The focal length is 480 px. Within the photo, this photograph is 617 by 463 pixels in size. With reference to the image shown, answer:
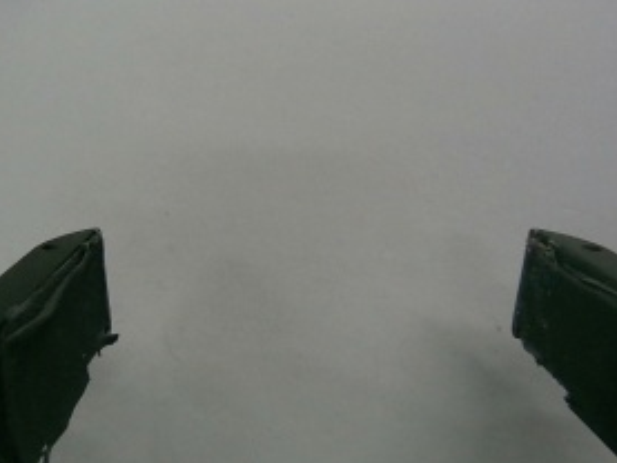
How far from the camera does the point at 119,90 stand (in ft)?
0.561

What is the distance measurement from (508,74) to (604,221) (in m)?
0.064

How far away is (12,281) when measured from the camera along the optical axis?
0.231 feet

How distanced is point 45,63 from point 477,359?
0.597ft

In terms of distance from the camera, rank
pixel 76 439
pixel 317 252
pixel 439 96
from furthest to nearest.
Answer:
pixel 439 96 → pixel 317 252 → pixel 76 439

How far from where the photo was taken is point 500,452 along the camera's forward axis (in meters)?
0.116

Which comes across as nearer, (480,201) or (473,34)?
(480,201)

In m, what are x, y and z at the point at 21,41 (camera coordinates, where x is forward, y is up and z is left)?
(0.185, 0.077, 0.117)

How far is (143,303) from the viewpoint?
129mm

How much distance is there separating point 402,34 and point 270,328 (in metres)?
0.129

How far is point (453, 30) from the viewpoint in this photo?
19.4 cm

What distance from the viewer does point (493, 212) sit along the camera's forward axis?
14.9 cm

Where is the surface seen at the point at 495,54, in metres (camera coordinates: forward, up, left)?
(0.186, 0.067, -0.070)

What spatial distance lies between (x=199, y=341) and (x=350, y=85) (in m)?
0.105

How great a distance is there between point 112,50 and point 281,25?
6.8 cm

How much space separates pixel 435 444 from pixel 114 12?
0.198 m

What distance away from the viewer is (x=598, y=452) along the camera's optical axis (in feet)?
0.385

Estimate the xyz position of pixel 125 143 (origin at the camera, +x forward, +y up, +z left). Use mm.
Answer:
(158, 30, 62)

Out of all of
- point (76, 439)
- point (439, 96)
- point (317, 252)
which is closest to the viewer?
point (76, 439)

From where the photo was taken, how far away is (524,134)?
0.166m

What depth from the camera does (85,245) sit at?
0.083m

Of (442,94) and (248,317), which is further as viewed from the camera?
(442,94)

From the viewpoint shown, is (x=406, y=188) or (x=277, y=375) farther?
(x=406, y=188)
